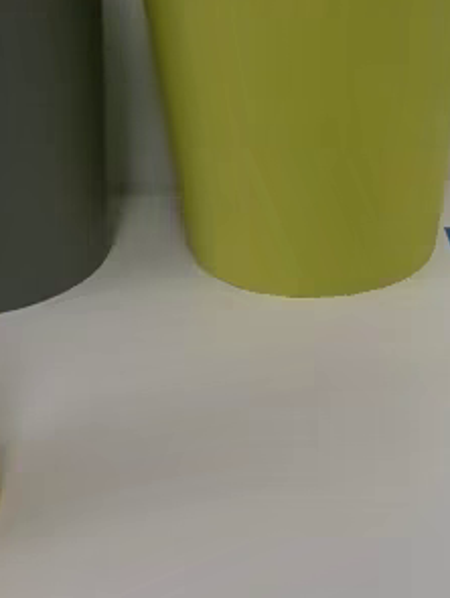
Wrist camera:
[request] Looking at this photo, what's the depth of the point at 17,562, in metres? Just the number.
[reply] 0.29
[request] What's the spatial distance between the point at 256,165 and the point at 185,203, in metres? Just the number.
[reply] 0.08
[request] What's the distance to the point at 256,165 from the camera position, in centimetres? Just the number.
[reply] 41
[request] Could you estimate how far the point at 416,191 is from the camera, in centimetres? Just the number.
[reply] 44
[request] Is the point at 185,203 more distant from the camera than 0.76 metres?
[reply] no
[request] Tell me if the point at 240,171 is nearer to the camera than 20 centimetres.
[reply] no
